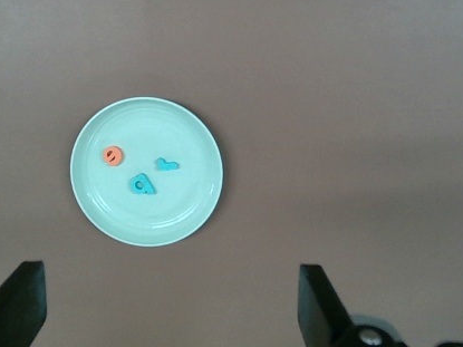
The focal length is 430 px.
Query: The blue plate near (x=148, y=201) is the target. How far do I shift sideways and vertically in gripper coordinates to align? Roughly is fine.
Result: Left: 6cm, down: 10cm
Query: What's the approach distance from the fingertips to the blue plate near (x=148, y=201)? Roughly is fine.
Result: 41cm
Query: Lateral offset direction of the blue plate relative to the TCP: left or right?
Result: Left
